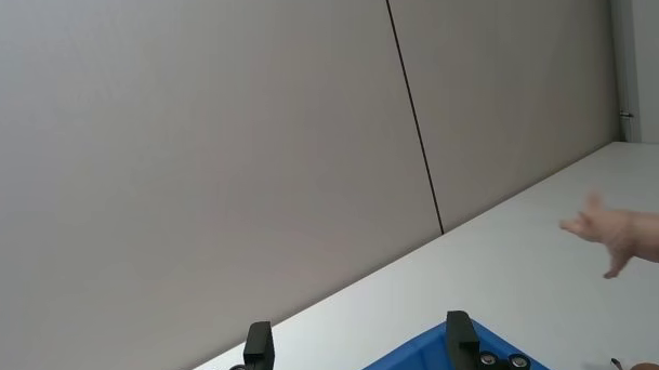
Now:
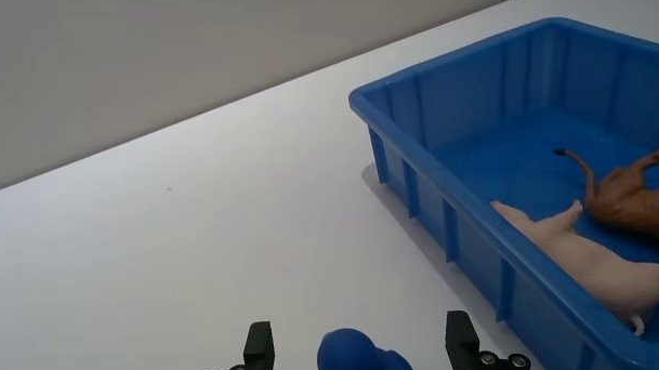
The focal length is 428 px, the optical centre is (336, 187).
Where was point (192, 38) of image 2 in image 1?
[143, 322]
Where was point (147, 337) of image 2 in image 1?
out of view
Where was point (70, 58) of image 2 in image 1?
[19, 365]
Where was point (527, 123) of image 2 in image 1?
out of view
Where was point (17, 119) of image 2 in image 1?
out of view
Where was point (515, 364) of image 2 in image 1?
on the gripper
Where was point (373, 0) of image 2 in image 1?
[315, 258]
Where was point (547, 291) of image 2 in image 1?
out of view
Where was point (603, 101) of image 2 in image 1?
out of view
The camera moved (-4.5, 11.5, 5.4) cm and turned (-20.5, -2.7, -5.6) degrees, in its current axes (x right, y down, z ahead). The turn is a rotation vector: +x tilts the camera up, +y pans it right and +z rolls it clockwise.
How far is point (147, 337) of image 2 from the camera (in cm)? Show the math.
Match in image 1: out of view, so can't triangulate
Depth: about 25.4 cm
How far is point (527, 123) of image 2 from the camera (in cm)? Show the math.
Match in image 1: out of view, so can't triangulate
Depth: about 33.5 cm
